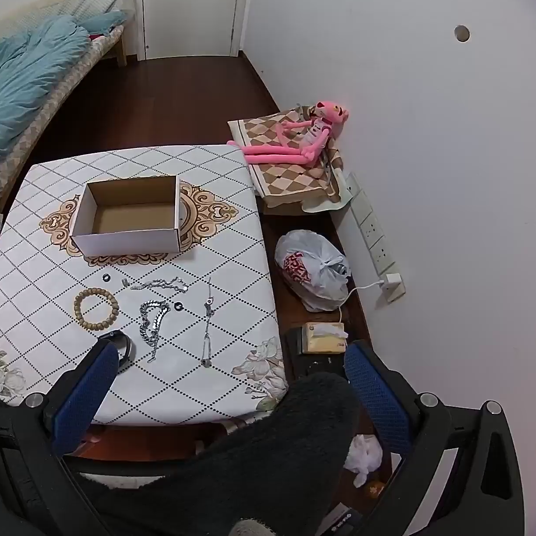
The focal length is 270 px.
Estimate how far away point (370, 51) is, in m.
0.550
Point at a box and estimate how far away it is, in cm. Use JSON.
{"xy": [127, 216], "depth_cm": 48.3}
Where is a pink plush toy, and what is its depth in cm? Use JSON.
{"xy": [326, 114], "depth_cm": 78.0}
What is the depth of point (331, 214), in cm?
100.4
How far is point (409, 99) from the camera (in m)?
0.484
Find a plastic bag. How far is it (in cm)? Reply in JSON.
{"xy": [317, 272], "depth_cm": 77.4}
